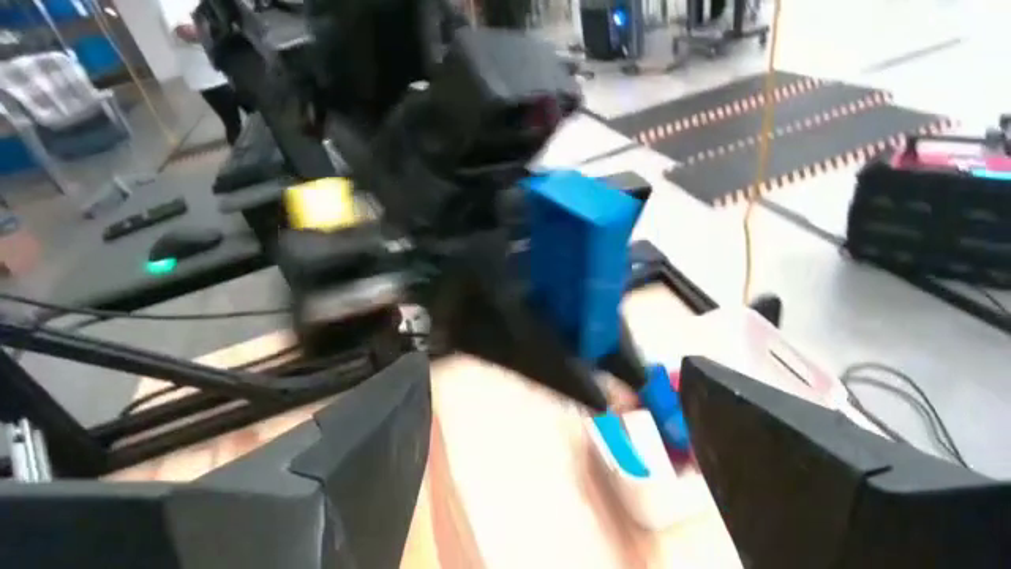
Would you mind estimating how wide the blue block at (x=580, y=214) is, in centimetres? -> About 4 cm across.
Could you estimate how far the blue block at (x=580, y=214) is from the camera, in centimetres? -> The depth is 18 cm.
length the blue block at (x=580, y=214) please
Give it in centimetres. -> I'd say 6 cm.
